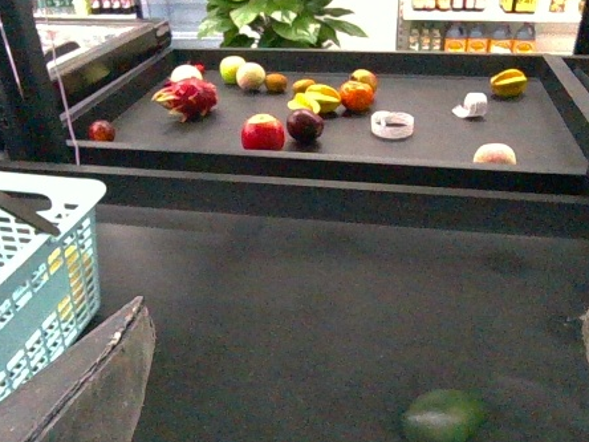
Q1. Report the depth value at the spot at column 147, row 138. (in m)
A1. 1.219 m

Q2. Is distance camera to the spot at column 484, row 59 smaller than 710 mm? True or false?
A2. false

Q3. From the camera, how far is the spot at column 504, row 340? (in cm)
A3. 67.2 cm

